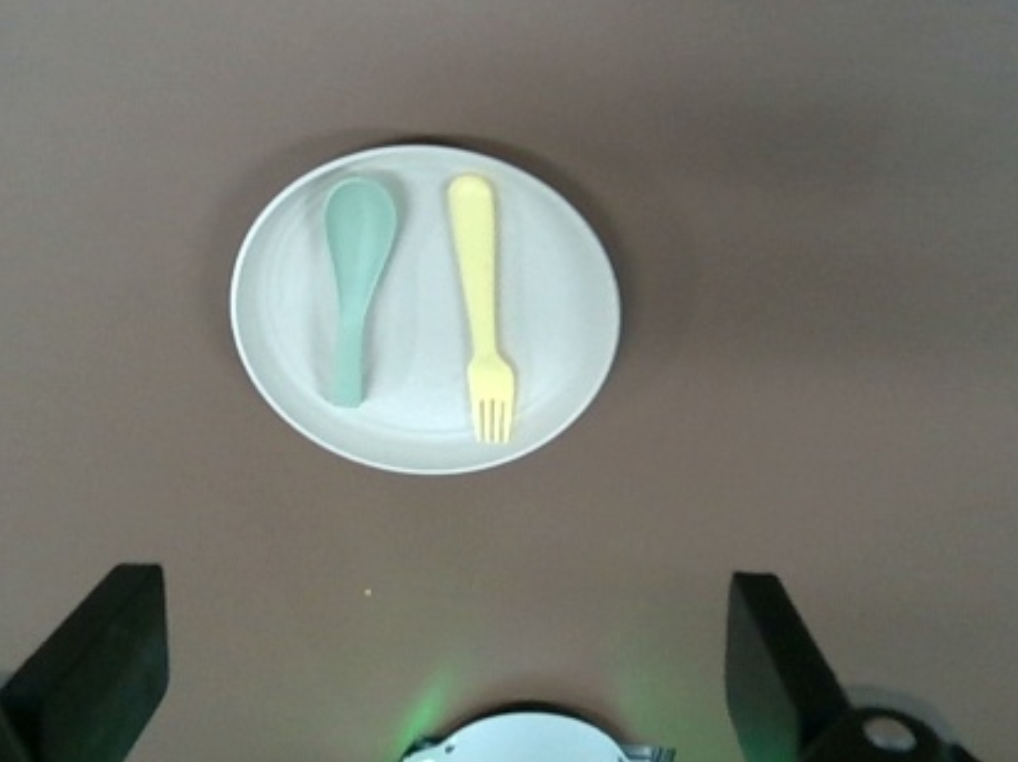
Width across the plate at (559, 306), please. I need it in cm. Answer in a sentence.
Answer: In reality, the plate at (559, 306) is 20.0 cm wide.
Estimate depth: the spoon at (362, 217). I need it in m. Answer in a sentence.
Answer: The spoon at (362, 217) has a depth from the camera of 0.473 m.
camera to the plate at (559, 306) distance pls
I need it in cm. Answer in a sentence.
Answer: Relative to the camera, the plate at (559, 306) sits at a depth of 50.7 cm.
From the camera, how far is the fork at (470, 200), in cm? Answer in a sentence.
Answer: From the lens, the fork at (470, 200) is about 47.1 cm away.
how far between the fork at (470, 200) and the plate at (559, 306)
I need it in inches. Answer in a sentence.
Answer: Measured point to point, the fork at (470, 200) and the plate at (559, 306) are 3.1 in apart.
